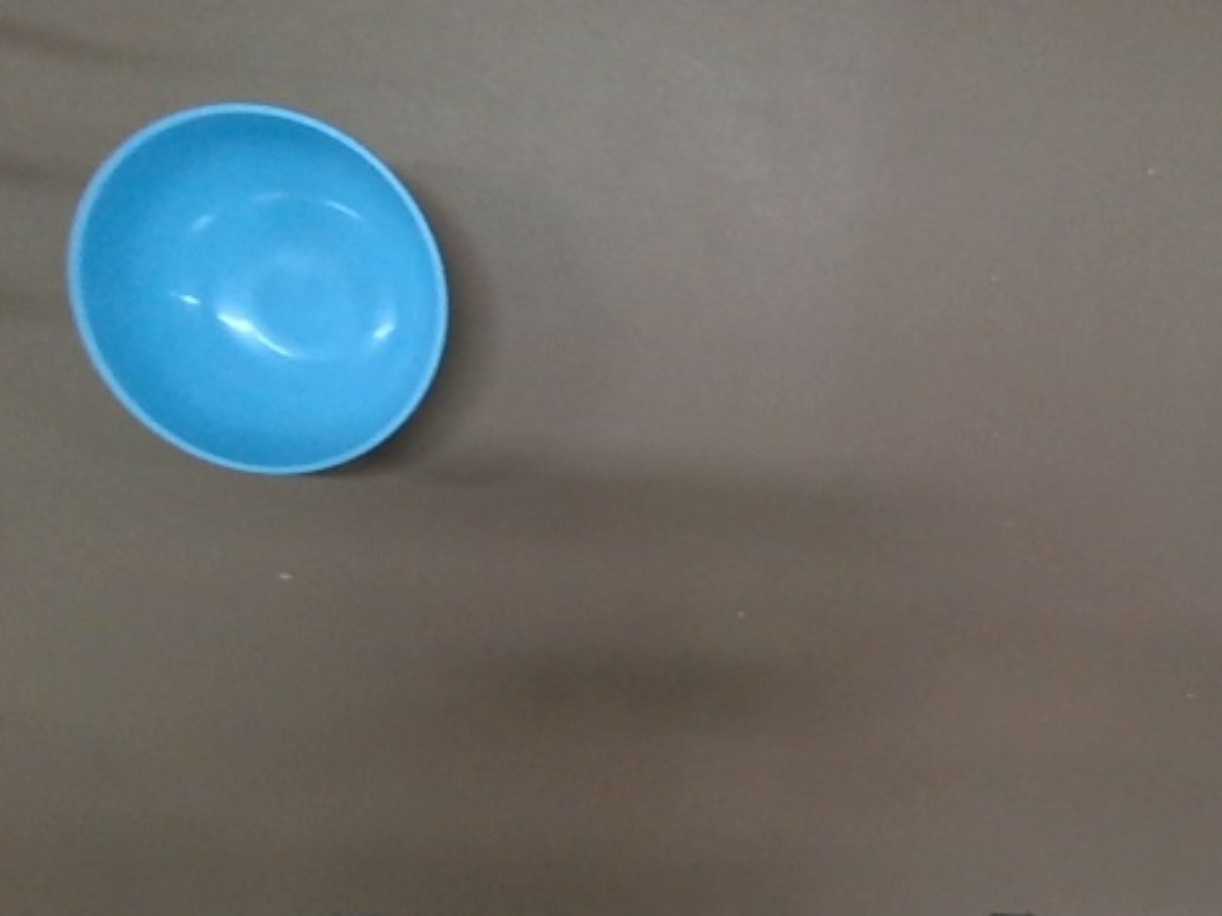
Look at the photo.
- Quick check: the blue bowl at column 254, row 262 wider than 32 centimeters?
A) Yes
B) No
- B
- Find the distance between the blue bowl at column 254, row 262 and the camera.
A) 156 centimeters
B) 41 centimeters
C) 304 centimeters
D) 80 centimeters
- B
